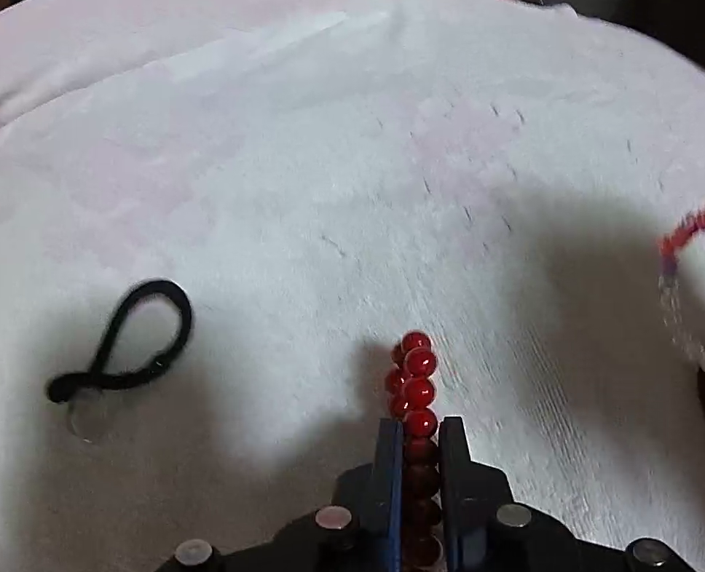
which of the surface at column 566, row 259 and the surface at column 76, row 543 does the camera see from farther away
The surface at column 566, row 259 is further.
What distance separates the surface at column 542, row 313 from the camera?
The camera is 160mm from the surface at column 542, row 313.
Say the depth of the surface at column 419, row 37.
It's roughly 348mm from the lens.
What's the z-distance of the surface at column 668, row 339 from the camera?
About 150mm from the camera.
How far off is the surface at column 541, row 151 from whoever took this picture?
That's 228mm.
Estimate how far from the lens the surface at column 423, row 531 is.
Depth: 97mm.
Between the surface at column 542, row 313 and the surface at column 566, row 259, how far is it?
About 34mm.
